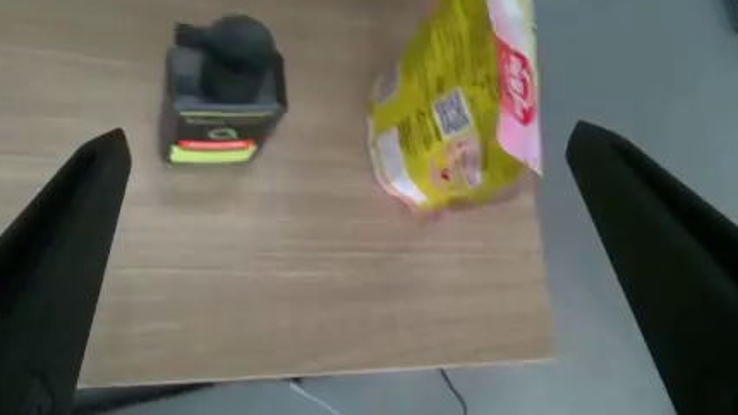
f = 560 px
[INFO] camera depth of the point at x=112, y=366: 0.32 meters.
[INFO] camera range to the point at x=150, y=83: 0.35 meters.
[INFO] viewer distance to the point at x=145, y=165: 0.34 meters.
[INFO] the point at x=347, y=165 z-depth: 0.40 meters.
